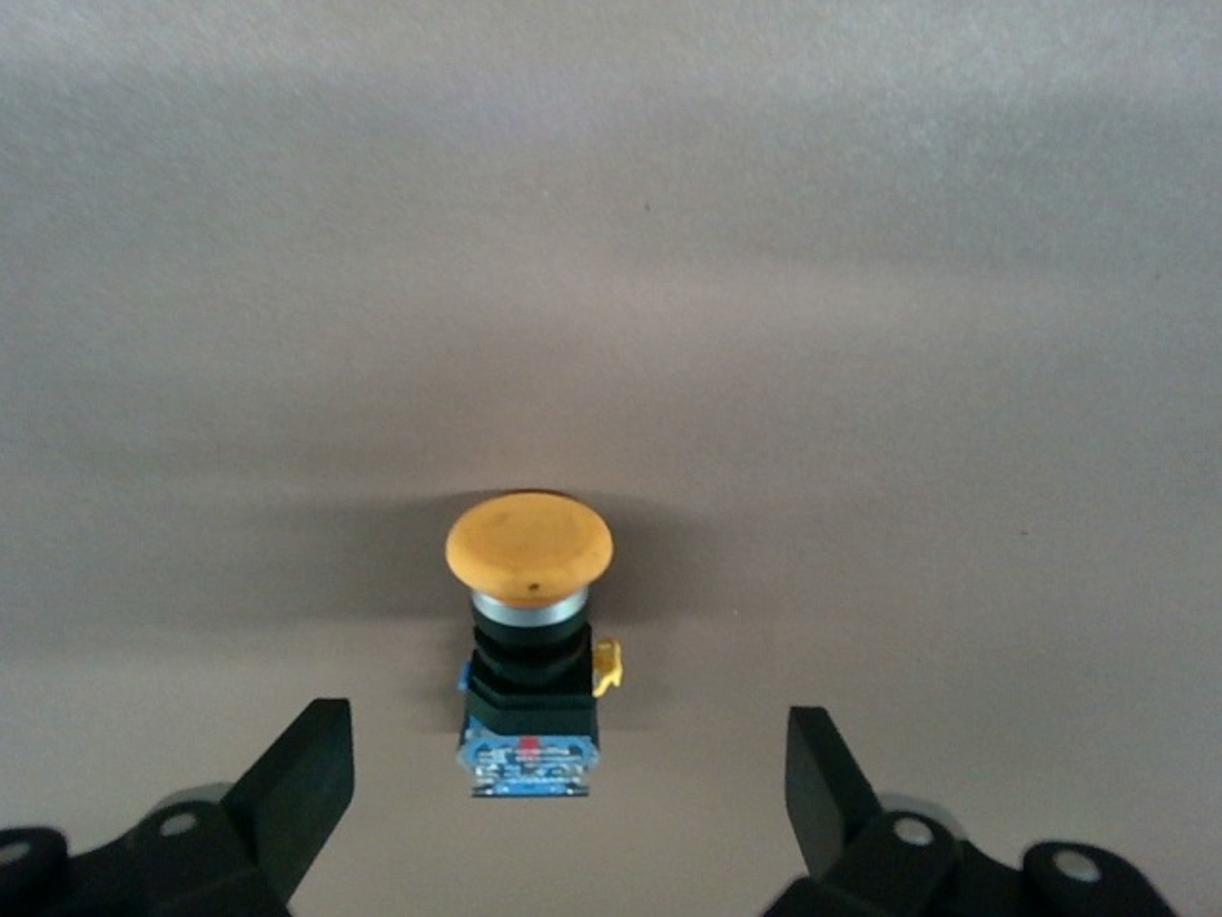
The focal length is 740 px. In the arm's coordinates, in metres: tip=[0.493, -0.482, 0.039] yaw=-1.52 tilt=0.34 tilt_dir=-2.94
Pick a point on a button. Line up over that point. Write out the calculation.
Button: pixel (529, 642)
Spot straight below the gripper: (570, 679)
Gap right in the picture ≈ -0.009 m
Gap up in the picture ≈ 0.013 m
Picture right, in the arm's axes = (cos(yaw), sin(yaw)) = (cos(-1.52), sin(-1.52)) = (0.051, -0.999)
Picture up, in the arm's axes = (-sin(yaw), cos(yaw)) = (0.999, 0.051)
Move = gap right × picture right + gap up × picture up = -0.009 × (0.051, -0.999) + 0.013 × (0.999, 0.051) = (0.013, 0.010) m
Goal = tip + move = (0.493, -0.482) + (0.013, 0.010) = (0.506, -0.472) m
Length of the move = √(0.013² + 0.010²) = 0.016 m
Lined up to begin with (within 0.02 m)? 0.016 < 0.02, so yes
